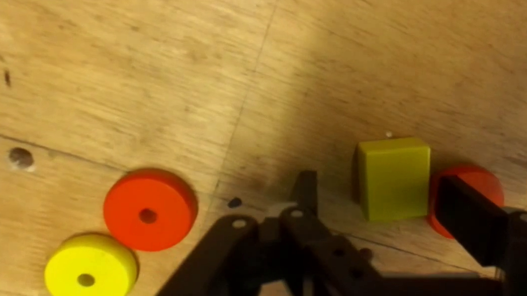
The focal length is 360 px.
Input: The small yellow block @ (394, 159) — how wide is it in reality?
A) 5.0 centimeters B) 2.9 centimeters C) 1.7 centimeters D) 1.0 centimeters
Output: B
Input: Q: distance between the small yellow block @ (394, 159) and the yellow disc @ (91, 266)?
A) 7.2 centimeters B) 3.7 centimeters C) 13.9 centimeters
Output: C
Input: What distance separates the small yellow block @ (394, 159) from the camera?
A) 9.3 centimeters B) 23.8 centimeters C) 14.9 centimeters
Output: C
